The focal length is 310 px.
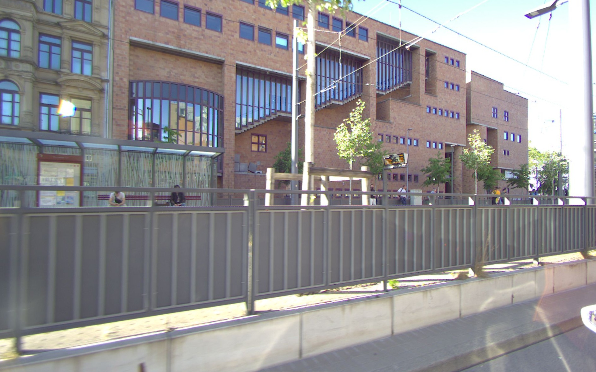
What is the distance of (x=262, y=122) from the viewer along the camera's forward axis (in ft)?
108

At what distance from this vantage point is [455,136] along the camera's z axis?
4306 centimetres

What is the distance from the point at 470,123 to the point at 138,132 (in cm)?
4957

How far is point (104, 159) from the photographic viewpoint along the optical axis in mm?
11811

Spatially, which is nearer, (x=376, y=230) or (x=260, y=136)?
(x=376, y=230)

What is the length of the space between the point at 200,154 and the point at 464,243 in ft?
39.3

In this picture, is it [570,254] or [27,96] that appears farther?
[27,96]

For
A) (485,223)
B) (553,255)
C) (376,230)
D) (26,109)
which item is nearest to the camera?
(376,230)

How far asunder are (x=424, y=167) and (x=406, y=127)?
563 centimetres

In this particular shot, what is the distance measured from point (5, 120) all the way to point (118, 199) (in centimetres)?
1518

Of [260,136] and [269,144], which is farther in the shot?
[260,136]

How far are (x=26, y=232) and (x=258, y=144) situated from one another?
28.5 m

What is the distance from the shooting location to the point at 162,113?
92.5 ft

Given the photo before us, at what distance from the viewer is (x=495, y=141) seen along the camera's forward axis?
54197 millimetres

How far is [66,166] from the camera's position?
1101 centimetres

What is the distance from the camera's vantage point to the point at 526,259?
4554 mm

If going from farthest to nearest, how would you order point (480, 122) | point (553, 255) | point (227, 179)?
point (480, 122) → point (227, 179) → point (553, 255)

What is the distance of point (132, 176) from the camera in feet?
40.2

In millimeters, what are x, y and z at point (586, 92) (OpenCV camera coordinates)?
(5285, -1709, 5651)

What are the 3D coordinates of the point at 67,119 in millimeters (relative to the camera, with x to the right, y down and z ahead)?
(-16550, -4730, 21771)

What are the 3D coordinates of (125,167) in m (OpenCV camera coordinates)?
(-6.92, -0.80, 12.09)

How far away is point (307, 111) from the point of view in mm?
3542

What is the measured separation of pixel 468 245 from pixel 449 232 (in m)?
0.41
